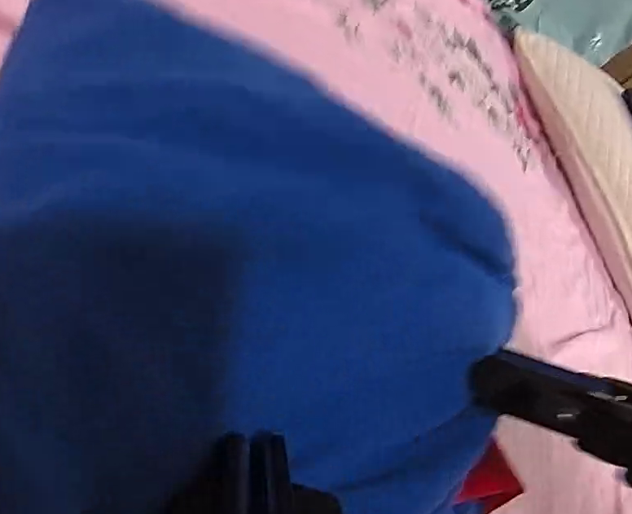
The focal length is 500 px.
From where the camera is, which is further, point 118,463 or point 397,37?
point 397,37

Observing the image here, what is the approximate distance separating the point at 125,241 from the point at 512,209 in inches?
14.92

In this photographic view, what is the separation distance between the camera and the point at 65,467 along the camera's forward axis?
0.080m

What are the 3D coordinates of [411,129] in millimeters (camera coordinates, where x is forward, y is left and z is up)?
(352, -70, 93)

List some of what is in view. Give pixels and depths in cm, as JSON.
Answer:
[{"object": "blue pants", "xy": [169, 196], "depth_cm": 11.3}]

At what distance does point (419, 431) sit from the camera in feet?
0.454

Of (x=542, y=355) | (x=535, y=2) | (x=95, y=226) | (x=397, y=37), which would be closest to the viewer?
(x=95, y=226)

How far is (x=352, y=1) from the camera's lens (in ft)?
1.333

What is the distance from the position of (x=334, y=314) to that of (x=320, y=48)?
0.253 metres

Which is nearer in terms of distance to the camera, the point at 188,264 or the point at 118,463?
the point at 118,463

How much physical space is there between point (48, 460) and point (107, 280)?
39mm

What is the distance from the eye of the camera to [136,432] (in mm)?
91

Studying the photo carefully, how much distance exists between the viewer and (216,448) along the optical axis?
0.099 meters

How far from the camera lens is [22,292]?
0.086 metres

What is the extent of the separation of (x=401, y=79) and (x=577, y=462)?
310 millimetres

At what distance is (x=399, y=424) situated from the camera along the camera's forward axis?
0.134 m

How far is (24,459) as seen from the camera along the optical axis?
0.250ft

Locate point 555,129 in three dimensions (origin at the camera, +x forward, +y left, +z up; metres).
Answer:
(0.662, -0.355, 0.195)
